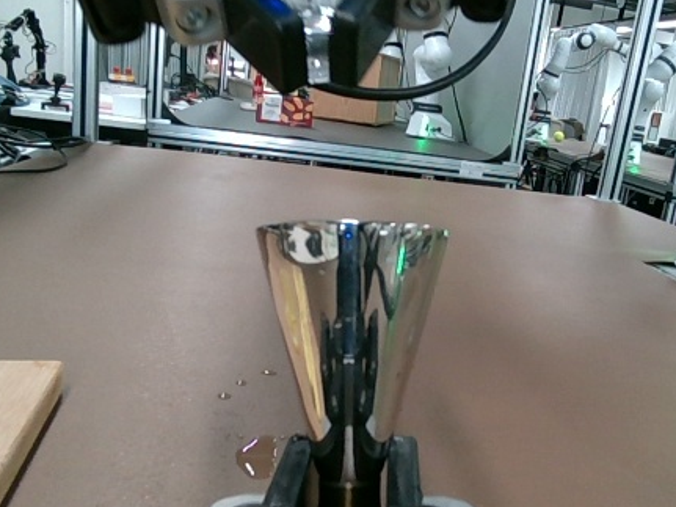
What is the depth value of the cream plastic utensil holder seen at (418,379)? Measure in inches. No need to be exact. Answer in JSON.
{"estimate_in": null}
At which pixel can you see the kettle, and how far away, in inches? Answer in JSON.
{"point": null, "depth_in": null}
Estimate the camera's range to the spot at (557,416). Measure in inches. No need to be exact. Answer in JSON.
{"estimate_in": 15}
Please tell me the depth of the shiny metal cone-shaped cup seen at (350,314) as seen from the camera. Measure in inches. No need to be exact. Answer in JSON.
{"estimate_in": 5}
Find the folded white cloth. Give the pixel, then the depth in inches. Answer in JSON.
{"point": null, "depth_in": null}
